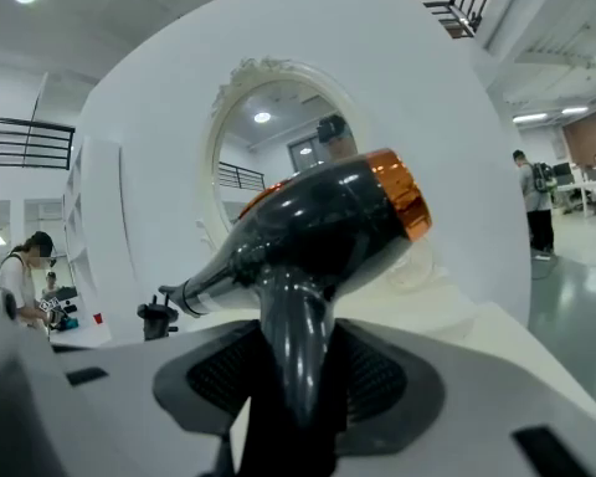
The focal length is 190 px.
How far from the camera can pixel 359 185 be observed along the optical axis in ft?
0.30

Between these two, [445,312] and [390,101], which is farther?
[390,101]

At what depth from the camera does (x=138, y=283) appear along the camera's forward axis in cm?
90.3

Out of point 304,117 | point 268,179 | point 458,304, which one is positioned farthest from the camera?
point 268,179

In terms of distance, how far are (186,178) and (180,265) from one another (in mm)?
351

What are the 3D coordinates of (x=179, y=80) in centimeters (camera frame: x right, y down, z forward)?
(-54.9, -71.2, 60.3)

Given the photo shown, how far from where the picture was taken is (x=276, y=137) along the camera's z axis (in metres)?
0.50

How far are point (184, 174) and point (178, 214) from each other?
159 mm

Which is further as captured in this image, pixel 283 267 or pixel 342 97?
pixel 342 97

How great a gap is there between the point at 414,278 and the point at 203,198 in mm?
638

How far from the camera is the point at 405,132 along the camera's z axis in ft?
1.20

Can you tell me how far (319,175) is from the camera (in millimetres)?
95

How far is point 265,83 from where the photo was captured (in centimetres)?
44.8

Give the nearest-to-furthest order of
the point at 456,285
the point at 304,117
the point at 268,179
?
the point at 456,285
the point at 304,117
the point at 268,179

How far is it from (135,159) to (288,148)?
93.3 cm

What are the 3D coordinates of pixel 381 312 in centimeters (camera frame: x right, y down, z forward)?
(17.8, 16.0, 37.0)

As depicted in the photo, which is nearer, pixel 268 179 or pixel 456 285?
pixel 456 285

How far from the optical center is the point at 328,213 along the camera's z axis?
9.0cm

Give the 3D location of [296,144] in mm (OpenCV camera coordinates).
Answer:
(-6, -260, 481)

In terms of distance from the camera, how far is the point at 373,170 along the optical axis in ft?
0.30

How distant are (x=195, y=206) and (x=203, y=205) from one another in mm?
47

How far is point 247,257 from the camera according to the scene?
10.5 cm

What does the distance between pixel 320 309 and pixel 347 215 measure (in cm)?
5.0
